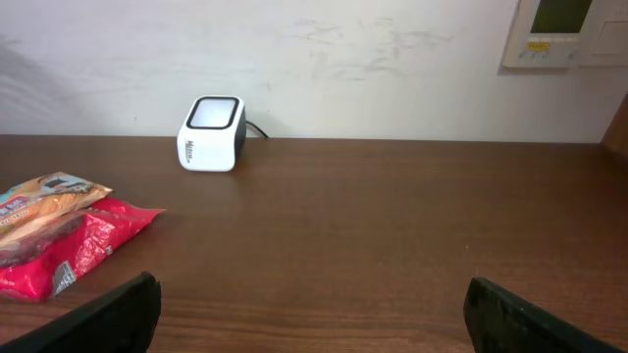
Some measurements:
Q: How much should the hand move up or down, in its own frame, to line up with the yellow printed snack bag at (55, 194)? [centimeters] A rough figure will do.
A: 10 down
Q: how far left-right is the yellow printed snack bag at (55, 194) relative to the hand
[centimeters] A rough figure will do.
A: 30 to the left
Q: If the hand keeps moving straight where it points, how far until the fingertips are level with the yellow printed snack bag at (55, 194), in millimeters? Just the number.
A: 250
